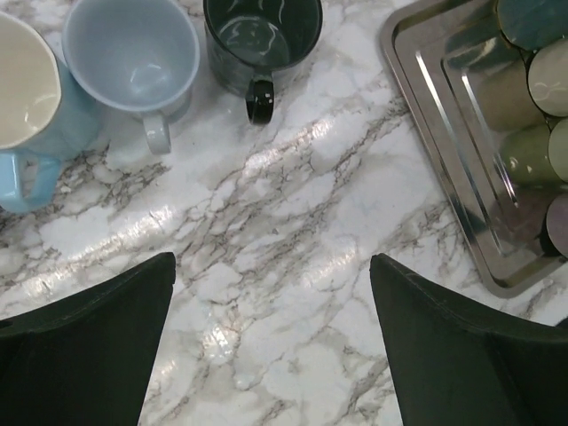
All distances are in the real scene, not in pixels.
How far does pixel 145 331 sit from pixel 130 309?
0.016 meters

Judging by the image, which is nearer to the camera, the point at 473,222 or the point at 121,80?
the point at 121,80

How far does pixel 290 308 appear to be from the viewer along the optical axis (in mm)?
356

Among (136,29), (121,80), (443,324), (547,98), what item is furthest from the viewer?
(547,98)

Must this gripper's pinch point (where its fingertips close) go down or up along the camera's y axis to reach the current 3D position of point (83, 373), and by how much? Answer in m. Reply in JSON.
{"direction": "down", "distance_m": 0.019}

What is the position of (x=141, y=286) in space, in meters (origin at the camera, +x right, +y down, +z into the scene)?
(-0.049, 0.023, 0.116)

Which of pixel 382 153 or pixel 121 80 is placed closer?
pixel 121 80

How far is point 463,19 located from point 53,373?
48.2 cm

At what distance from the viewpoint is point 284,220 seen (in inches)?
13.89

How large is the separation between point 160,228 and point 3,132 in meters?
0.142

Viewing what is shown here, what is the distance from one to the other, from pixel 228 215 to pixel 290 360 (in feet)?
0.534

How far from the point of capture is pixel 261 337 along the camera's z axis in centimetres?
35.0

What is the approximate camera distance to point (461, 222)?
0.389 m

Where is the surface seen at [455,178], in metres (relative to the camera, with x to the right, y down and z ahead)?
(0.192, -0.043, 0.391)

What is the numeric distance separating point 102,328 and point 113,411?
0.026 metres

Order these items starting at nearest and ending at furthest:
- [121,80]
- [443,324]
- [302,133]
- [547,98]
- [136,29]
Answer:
[443,324], [136,29], [121,80], [302,133], [547,98]

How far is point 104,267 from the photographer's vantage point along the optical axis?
1.038 feet

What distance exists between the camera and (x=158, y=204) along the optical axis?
326mm

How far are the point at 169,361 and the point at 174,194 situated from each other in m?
0.160

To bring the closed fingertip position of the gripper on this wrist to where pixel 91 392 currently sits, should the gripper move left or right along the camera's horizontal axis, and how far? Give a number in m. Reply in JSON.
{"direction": "left", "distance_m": 0.043}

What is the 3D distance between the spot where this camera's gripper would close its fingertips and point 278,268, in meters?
0.206

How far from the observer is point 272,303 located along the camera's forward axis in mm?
352

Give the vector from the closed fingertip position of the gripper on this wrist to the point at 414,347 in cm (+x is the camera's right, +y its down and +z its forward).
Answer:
(4.3, 1.9, -5.0)

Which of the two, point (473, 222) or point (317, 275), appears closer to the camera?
point (317, 275)

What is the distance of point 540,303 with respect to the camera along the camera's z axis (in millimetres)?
426

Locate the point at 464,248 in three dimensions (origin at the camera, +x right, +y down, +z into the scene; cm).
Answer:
(20.6, 3.7, 40.0)

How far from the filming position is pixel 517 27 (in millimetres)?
391
